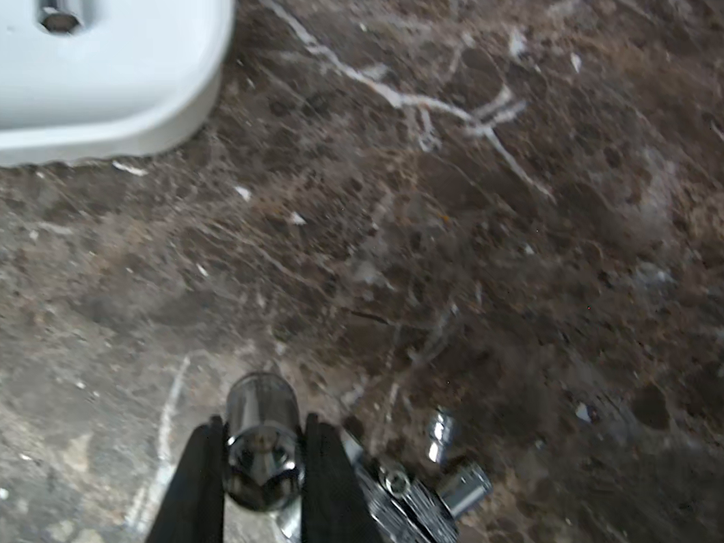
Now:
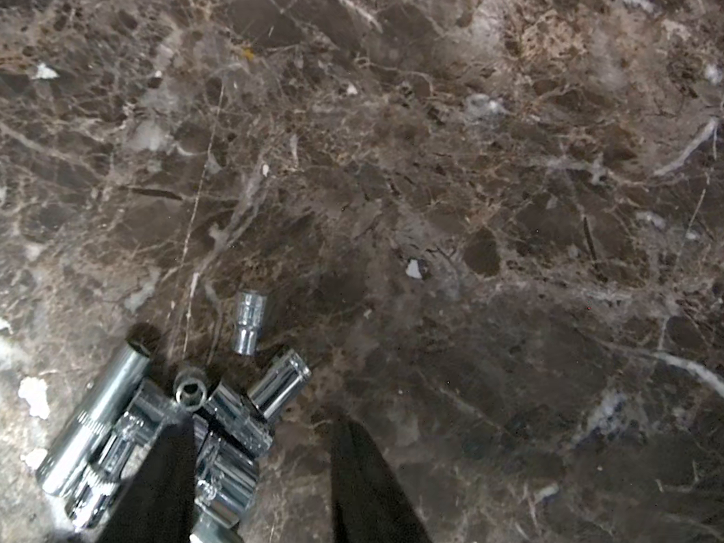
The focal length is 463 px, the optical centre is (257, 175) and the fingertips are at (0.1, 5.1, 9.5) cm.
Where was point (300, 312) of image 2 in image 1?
[479, 432]
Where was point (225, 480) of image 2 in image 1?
out of view
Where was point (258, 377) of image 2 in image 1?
[443, 481]
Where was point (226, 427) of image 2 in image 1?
[418, 517]
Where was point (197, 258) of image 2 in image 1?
[397, 372]
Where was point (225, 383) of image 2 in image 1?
[418, 480]
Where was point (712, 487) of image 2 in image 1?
out of view
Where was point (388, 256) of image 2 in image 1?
[559, 396]
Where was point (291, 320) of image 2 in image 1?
[472, 437]
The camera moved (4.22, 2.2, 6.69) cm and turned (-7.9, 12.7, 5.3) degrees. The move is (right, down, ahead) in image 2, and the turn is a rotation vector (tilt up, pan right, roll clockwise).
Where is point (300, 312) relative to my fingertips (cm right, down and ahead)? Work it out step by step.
Same point in image 1: (479, 432)
Lens distortion: small
Without the rotation = (479, 432) rotated by (7.9, -12.7, -5.3) degrees = (371, 324)
Shift in x = 371 − 300 = 71 px
Pixels from centre = 371 − 257 = 114 px
Depth = (focal length × move right − pixels from centre × move ahead) / shift = (463 × 4.22 − 114 × 6.69) / 71 = (1953.86 − 762.66) / 71 = 1191.2 / 71 = 16.8 cm
Right of the camera ≈ 1.5 cm
Down from the camera ≈ 4.6 cm
From the fingertips = (right, down, depth) − fingertips = (1.5, 4.6, 16.8) − (0.1, 5.1, 9.5) = (1.4, -0.5, 7.3) cm
Is that point where the fingertips would close? no
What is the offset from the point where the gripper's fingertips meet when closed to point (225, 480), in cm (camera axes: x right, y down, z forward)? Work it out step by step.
Same point in image 1: out of view, so can't triangulate
Depth by eye ≈ 14.6 cm
Right of the camera ≈ -1.0 cm
Down from the camera ≈ 9.0 cm
From the fingertips = (right, down, depth) − fingertips = (-1.0, 9.0, 14.6) − (0.1, 5.1, 9.5) = (-1.1, 3.9, 5.1) cm
Is that point where the fingertips would close? no
